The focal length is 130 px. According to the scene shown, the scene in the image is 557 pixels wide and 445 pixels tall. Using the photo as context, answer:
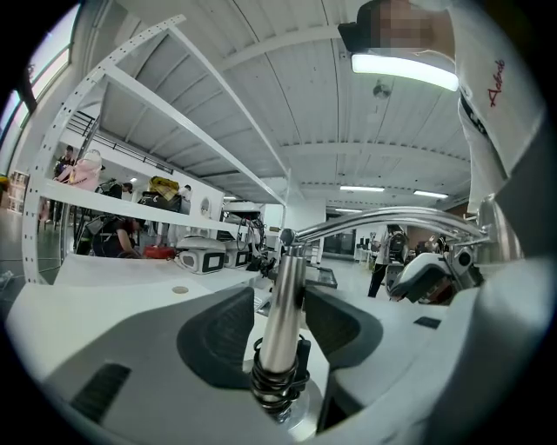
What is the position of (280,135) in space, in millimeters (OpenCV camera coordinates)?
(67, -1634, 2231)

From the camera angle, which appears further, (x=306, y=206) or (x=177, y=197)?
(x=306, y=206)

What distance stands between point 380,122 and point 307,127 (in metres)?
1.200

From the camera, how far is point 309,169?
3.403 meters

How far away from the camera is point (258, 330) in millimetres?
262

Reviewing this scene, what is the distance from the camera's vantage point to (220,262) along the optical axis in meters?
0.981

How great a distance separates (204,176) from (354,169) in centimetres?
334.9

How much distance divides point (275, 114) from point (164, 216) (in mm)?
2185

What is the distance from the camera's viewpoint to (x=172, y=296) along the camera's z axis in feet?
0.993

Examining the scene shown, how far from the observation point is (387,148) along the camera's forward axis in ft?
5.934

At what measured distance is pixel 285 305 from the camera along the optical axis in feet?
0.344

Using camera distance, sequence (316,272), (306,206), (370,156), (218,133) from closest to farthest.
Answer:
(218,133) < (316,272) < (370,156) < (306,206)

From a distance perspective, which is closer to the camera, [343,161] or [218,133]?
[218,133]

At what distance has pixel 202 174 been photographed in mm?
1040

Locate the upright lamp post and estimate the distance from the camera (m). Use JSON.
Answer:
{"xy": [285, 296], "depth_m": 0.105}

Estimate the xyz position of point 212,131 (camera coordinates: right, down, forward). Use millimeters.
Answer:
(-589, -818, 992)

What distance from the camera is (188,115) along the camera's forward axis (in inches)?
30.23

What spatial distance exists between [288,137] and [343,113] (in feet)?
3.616
